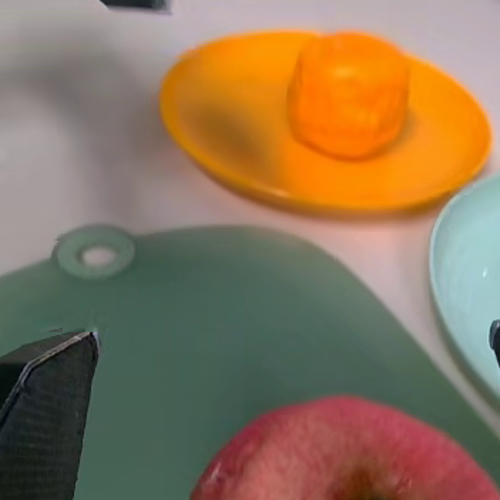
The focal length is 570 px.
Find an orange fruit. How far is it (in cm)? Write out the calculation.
Location: (348, 96)
Opposite edges: (344, 157), (352, 33)
Size in pixels = √((352 − 344)² + (157 − 33)²) = 124 px
Physical size ≈ 6.8 cm
Distance from the camera = focal length × physical size / size in pixels = 570 × 6.8 / 124 = 31.3 cm
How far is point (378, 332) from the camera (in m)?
0.233
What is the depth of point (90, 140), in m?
0.316
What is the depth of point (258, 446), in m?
0.124
